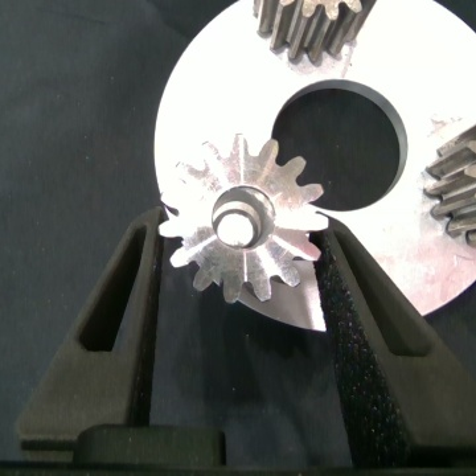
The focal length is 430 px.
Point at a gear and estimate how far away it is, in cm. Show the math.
Position in the image: (243, 222)
Edges: (176, 214), (327, 227)
Size in pixels = sqrt((327 - 176)^2 + (227 - 214)^2) = 152 px
True size: about 3.8 cm
Distance = focal length * true size / size in pixels = 430 * 3.8 / 152 = 10.8 cm
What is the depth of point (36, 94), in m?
0.174
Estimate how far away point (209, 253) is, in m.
0.106
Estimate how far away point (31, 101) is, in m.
0.173
